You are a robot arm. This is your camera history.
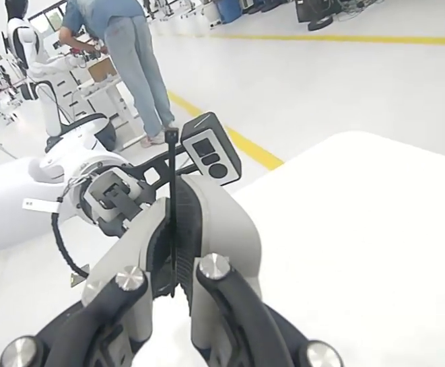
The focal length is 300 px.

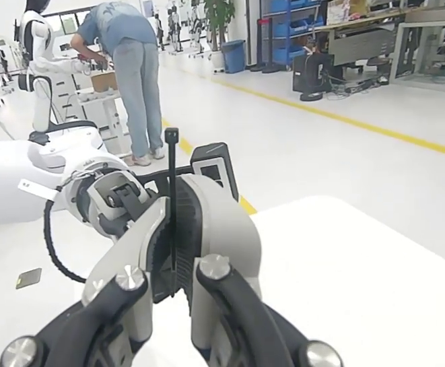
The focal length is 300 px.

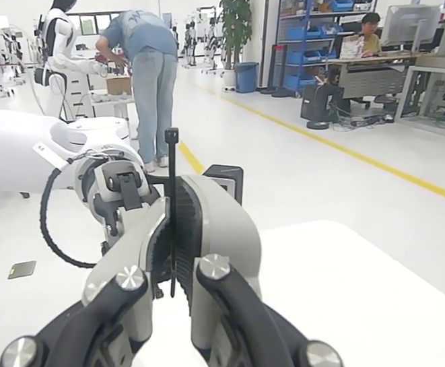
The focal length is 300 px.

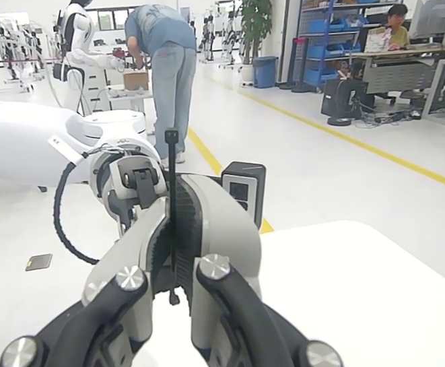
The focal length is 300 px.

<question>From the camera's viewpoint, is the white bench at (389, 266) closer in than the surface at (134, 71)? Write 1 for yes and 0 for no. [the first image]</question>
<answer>1</answer>
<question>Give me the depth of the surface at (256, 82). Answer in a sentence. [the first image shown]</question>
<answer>The surface at (256, 82) is at a depth of 9.6 ft.</answer>
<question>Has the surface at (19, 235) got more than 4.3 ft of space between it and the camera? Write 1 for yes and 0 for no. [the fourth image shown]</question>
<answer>1</answer>
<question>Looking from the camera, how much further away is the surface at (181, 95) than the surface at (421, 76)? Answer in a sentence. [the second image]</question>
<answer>The depth of the surface at (181, 95) minus the depth of the surface at (421, 76) comes out to 2.3 ft.</answer>
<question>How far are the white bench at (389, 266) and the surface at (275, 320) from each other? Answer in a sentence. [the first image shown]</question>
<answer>The Euclidean distance from the white bench at (389, 266) to the surface at (275, 320) measures 1.3 ft.</answer>
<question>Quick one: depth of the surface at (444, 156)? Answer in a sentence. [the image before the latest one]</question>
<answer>The depth at the surface at (444, 156) is 10.0 ft.</answer>
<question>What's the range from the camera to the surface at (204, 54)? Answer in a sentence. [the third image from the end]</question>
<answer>The range from the camera to the surface at (204, 54) is 20.4 ft.</answer>
